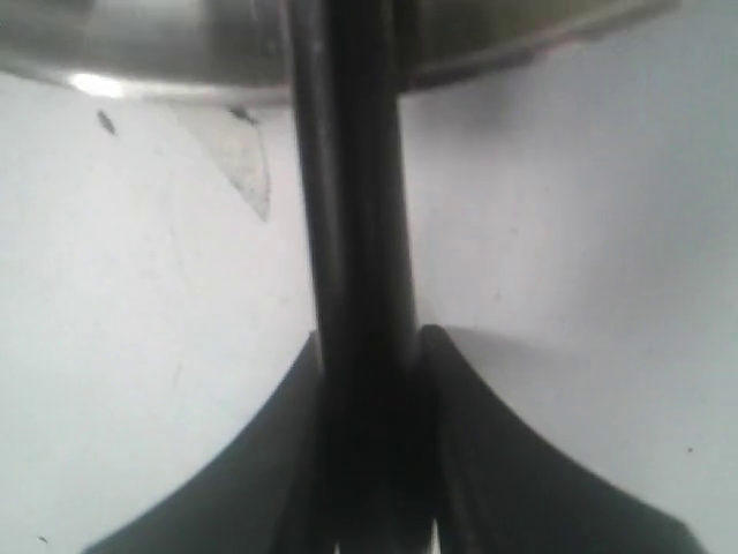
### Can you tell me whether point (558, 199) or point (311, 413) is closer to the camera?
point (311, 413)

### Camera distance of point (637, 45) in cm? Roughly is fine. Leave out the unit.
11

### Let me know the depth of point (441, 87). Use cm. Roughly is fine. Leave out the unit.
12

### What is the distance between point (637, 45) and point (441, 87), measured point to point in cm? Roughly is fine. Leave out the unit.
4

### Give the depth of point (255, 140) relative to the camera. Use cm. Roughly is fine. Leave out the unit.
13

### Judge whether point (727, 193) lies more than 20 centimeters away from the camera. (Y/N)
N.

